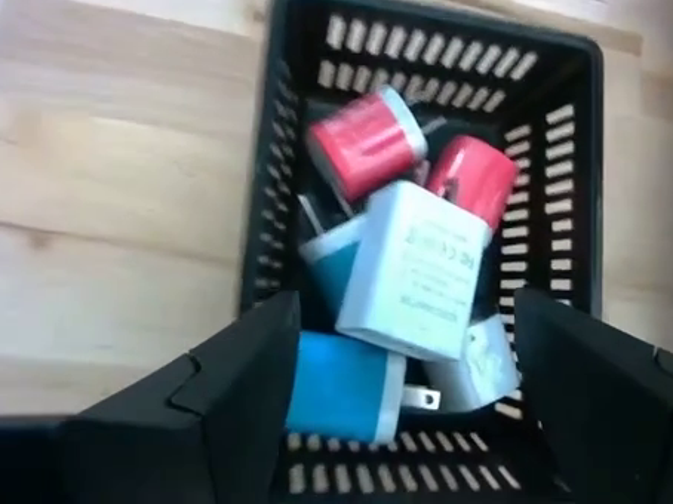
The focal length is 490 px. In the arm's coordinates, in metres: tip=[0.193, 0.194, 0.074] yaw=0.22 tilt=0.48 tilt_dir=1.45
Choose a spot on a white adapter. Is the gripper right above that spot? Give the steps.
White adapter: at (411, 283)
Going straight down, the gripper lands at: (387, 308)
Error right in the picture ≈ 0.008 m
Error up in the picture ≈ 0.007 m
Picture right, in the arm's axes = (cos(yaw), sin(yaw)) = (cos(0.22), sin(0.22)) = (0.976, 0.218)
Picture up, in the arm's axes = (-sin(yaw), cos(yaw)) = (-0.218, 0.976)
Move = error right * picture right + error up * picture up = 0.008 * (0.976, 0.218) + 0.007 * (-0.218, 0.976) = (0.006, 0.009) m
Target = tip + move = (0.193, 0.194) + (0.006, 0.009) = (0.199, 0.203) m
Distance to move = sqrt(0.006^2 + 0.009^2) = 0.011 m
Lined up (within 0.02 m)? 0.011 < 0.02, so yes
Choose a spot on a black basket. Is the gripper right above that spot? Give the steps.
Black basket: at (503, 76)
Going straight down, the gripper lands at: (387, 308)
Error right in the picture ≈ 0.047 m
Error up in the picture ≈ 0.084 m
Picture right, in the arm's axes = (cos(yaw), sin(yaw)) = (cos(0.22), sin(0.22)) = (0.976, 0.218)
Picture up, in the arm's axes = (-sin(yaw), cos(yaw)) = (-0.218, 0.976)
Move = error right * picture right + error up * picture up = 0.047 * (0.976, 0.218) + 0.084 * (-0.218, 0.976) = (0.028, 0.092) m
Target = tip + move = (0.193, 0.194) + (0.028, 0.092) = (0.221, 0.286) m
Distance to move = sqrt(0.028^2 + 0.092^2) = 0.096 m
Lined up (within 0.02 m)? 0.096 >= 0.02, so no
